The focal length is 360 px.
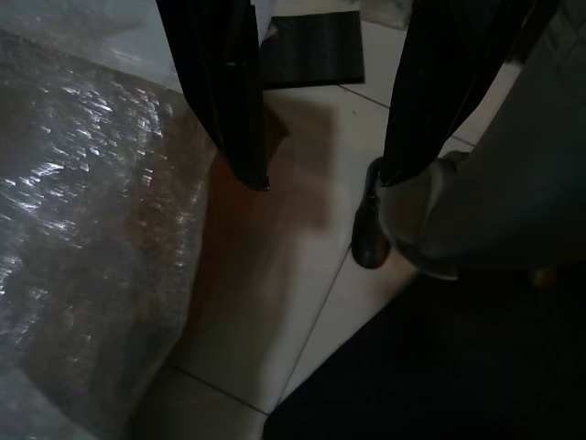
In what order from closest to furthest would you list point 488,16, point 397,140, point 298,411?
point 488,16 < point 397,140 < point 298,411

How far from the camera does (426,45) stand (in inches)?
3.01

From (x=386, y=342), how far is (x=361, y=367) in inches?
2.24

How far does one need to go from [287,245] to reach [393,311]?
0.658 feet

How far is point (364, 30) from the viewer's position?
60.9cm

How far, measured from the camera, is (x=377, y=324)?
58.3 centimetres

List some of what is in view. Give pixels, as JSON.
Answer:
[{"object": "plastic bag", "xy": [83, 230]}]

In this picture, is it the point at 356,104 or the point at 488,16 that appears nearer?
the point at 488,16

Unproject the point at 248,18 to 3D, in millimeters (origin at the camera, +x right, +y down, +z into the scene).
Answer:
(-10, -44, 77)

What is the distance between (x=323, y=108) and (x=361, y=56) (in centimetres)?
10.7

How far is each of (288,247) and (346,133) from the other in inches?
8.39

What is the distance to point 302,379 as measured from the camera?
577 millimetres

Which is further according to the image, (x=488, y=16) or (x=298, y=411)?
(x=298, y=411)

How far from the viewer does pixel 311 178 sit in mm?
601

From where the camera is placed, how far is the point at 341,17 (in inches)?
23.90

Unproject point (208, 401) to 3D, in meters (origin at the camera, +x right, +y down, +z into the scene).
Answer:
(-0.134, 0.277, 0.570)

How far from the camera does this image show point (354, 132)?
60.8 centimetres

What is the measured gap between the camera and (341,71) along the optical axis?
23.69 inches
